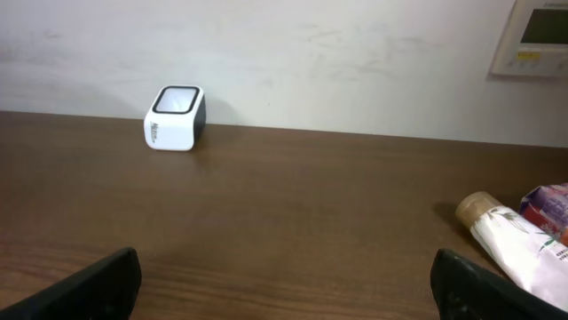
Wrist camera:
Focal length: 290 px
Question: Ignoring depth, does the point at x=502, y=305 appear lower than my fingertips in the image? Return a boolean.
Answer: true

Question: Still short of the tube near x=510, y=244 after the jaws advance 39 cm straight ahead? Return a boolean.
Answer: false

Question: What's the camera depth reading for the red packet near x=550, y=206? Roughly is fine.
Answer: 34 cm

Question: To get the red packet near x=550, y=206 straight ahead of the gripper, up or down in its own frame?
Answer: down

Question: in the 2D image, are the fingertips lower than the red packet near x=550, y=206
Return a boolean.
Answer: true

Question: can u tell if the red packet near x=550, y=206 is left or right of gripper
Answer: right

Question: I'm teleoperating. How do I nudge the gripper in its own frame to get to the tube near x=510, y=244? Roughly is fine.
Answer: right 24 cm, down 14 cm and forward 17 cm

